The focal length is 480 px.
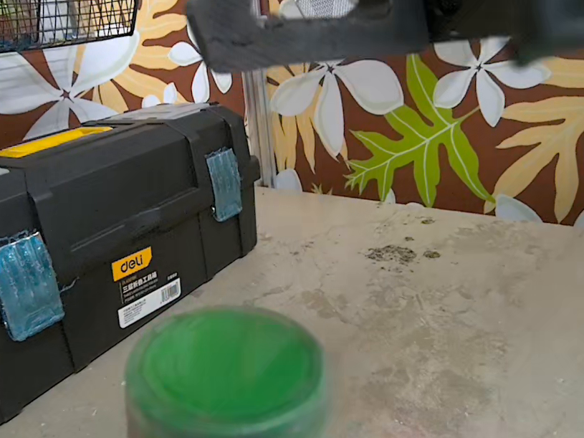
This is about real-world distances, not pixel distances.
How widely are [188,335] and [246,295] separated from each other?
1.530ft

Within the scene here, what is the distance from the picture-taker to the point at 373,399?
0.386m

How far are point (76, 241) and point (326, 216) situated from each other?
1.357 feet

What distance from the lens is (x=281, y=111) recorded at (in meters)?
0.920

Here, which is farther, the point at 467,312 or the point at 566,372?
the point at 467,312

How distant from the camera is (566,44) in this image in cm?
8.1

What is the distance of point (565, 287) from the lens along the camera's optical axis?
0.519 m

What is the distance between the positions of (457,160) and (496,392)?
44.6 cm

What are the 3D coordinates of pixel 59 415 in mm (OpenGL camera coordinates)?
(-196, -154, -378)

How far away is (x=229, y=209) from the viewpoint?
56.6 centimetres

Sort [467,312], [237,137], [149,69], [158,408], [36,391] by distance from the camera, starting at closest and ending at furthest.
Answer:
[158,408] → [36,391] → [467,312] → [237,137] → [149,69]

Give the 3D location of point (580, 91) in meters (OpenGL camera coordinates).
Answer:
(0.355, 0.150, -0.663)

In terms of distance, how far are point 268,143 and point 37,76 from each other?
464 mm

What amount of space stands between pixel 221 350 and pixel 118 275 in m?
0.402

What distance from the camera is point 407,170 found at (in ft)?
2.697

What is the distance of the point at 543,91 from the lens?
68.4 cm

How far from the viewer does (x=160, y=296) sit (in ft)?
1.635

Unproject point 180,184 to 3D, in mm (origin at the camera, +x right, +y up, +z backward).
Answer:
(-122, 34, -507)

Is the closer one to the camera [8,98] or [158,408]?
[158,408]

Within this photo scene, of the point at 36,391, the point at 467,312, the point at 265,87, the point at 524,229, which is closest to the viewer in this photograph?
the point at 36,391

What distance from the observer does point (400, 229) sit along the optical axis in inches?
26.49

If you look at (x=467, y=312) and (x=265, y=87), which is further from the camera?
(x=265, y=87)

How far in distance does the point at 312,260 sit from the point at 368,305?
0.399 ft
